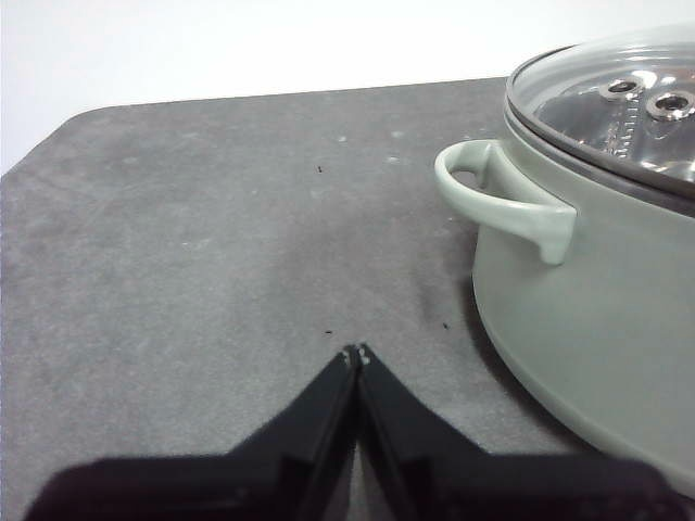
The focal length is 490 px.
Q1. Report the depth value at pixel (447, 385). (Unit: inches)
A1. 10.6 in.

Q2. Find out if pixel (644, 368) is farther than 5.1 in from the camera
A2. Yes.

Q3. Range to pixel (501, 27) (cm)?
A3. 71.8 cm.

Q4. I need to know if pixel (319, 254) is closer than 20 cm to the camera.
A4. No.

